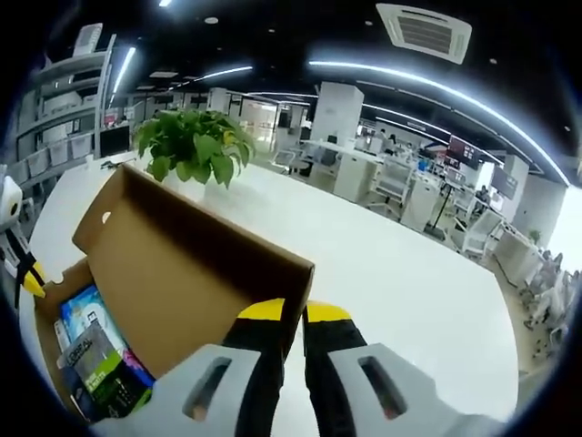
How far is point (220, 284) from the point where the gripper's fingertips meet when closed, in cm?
7.1

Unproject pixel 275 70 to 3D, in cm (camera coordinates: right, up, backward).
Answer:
(-45.0, 408.8, -428.1)

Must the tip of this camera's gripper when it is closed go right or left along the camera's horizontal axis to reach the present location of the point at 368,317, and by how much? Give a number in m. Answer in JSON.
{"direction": "right", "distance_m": 0.129}

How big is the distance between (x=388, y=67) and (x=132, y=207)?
415.0 centimetres

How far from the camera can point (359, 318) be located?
11.54 inches

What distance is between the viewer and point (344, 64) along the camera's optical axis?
289.5cm

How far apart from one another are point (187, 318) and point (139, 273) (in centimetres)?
8.2

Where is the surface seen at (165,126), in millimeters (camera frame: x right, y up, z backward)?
(-310, 220, -360)

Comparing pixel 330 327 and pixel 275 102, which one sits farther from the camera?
pixel 275 102

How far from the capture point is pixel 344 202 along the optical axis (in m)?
0.785

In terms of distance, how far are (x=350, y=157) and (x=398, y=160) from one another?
0.743 meters

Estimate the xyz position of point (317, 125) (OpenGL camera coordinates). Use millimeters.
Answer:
(740, 2582, -5038)

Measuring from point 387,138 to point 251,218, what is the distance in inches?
233.07

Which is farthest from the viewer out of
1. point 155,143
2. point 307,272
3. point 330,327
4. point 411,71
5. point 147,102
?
point 147,102

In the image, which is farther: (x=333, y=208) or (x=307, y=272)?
(x=333, y=208)

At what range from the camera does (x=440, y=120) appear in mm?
3880

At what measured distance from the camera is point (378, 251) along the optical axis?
495mm

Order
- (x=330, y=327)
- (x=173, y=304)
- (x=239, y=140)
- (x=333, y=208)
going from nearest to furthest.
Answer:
1. (x=330, y=327)
2. (x=173, y=304)
3. (x=239, y=140)
4. (x=333, y=208)

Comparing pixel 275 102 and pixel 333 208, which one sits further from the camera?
pixel 275 102

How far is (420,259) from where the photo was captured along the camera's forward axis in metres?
0.489

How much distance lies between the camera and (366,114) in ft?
16.564

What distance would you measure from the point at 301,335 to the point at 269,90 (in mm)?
6448

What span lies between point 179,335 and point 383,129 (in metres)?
6.345

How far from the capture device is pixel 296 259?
0.380ft

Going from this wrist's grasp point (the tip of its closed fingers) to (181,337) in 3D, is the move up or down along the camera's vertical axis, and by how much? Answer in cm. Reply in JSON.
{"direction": "down", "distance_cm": 4.7}

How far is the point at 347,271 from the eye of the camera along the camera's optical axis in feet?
1.326

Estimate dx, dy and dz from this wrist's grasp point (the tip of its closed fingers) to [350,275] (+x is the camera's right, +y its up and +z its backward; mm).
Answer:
(118, -77, -267)
